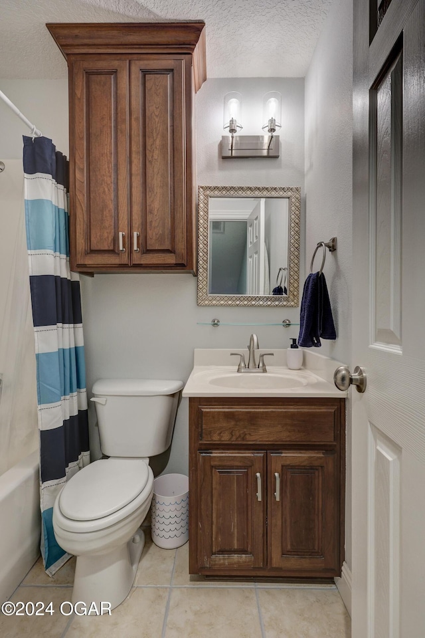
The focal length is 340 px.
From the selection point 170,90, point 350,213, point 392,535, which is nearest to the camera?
point 392,535

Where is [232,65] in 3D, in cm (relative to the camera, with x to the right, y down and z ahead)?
(11, -137, 186)

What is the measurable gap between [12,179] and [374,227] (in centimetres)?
175

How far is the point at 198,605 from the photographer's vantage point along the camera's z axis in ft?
4.43

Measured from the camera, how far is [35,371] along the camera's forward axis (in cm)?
174

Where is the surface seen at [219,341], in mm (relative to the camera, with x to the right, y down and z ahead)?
(40, 132, 1982)

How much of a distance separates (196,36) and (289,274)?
1.23 m

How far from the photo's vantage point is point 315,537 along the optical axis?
1392 mm

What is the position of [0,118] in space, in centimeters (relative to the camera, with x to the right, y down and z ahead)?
(-119, -113, 194)

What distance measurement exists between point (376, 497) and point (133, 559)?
1296 millimetres

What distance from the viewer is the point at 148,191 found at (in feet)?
5.40

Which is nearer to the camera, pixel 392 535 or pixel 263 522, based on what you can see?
pixel 392 535

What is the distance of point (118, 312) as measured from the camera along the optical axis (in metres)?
1.97

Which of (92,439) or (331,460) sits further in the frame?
(92,439)

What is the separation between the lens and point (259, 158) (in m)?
1.96

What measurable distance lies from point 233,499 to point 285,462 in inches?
10.2

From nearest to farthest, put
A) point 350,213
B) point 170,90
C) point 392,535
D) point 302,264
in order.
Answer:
point 392,535, point 350,213, point 170,90, point 302,264

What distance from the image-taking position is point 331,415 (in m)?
1.39

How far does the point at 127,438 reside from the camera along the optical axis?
177cm

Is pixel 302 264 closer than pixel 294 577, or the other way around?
pixel 294 577

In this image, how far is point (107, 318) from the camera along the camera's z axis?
6.48 feet

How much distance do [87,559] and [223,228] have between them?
166 centimetres

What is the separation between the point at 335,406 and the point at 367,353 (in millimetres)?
672
